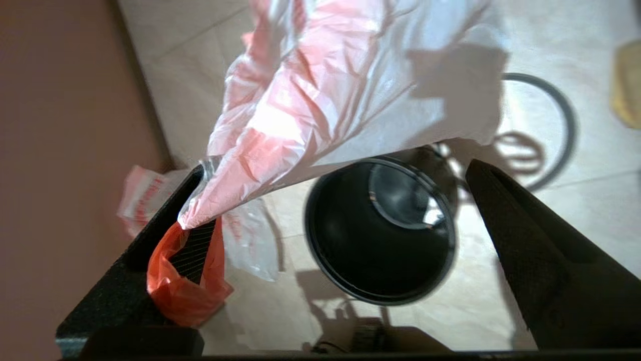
1. Tell me the distance from the viewpoint to point (611, 18). Measure in mm. Roughly is fine. Use a full sentence.
From where the picture was taken, point (611, 18) is about 555 mm away.
2. Q: distance between point (422, 274) and point (552, 174), in mm? Roughly is fine. Use a full sentence.
Point (422, 274) and point (552, 174) sit about 344 mm from each other.
3. Camera-wise, point (61, 159) or point (552, 174), which is closer? Use a full sentence.
Point (61, 159) and point (552, 174) differ in depth, and the closer of them is point (552, 174).
